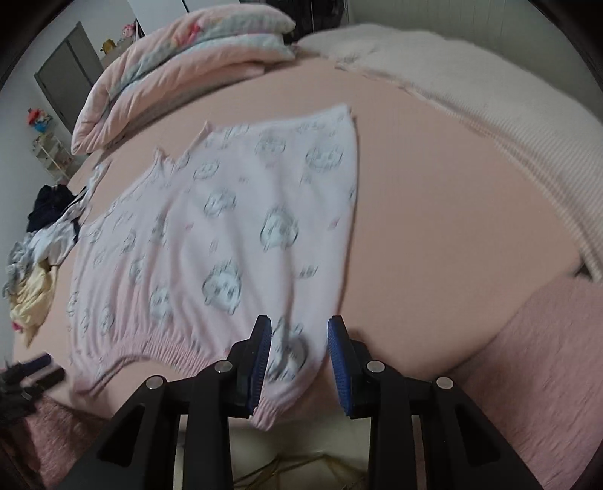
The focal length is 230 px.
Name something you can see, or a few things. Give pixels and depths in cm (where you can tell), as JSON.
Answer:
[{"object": "bed", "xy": [433, 196], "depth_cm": 19.8}, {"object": "folded quilt", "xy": [181, 64]}]

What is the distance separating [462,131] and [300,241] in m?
0.280

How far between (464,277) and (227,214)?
233 millimetres

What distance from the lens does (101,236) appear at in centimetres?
31.8

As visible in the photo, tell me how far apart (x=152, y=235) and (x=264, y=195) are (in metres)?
0.155

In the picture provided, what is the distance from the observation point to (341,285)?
177mm

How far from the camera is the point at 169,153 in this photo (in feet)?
1.314

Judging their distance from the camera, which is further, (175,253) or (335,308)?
(175,253)

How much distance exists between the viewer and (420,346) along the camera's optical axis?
0.468 feet

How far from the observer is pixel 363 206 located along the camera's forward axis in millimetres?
212

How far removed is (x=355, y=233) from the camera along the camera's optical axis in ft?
0.655

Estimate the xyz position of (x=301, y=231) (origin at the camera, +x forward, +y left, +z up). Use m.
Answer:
(0.210, 0.000, 0.025)

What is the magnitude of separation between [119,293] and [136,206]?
168mm

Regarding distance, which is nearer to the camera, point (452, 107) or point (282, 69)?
point (452, 107)

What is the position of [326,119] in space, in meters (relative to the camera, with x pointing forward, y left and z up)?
(0.297, -0.035, 0.203)

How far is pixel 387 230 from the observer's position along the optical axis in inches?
7.65

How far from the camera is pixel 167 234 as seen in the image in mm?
247
